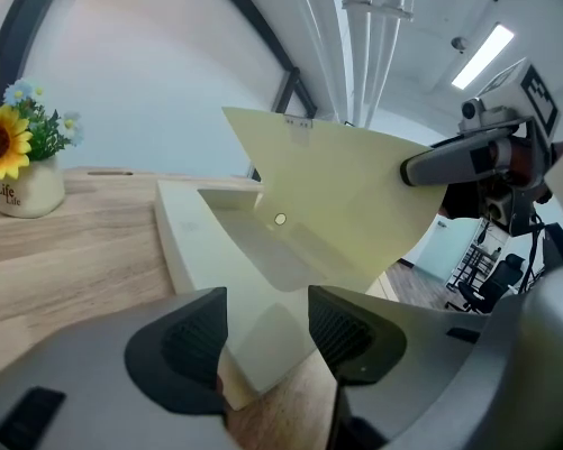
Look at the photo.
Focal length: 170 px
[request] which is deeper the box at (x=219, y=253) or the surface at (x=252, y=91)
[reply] the surface at (x=252, y=91)
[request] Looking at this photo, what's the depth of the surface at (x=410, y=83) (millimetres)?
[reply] 2087 mm
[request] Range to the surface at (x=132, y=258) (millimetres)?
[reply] 159 mm
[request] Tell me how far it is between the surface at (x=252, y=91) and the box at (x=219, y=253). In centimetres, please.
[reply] 132 cm
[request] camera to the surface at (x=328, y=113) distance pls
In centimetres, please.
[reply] 192 cm
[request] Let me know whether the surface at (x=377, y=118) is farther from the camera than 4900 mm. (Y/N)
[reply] N
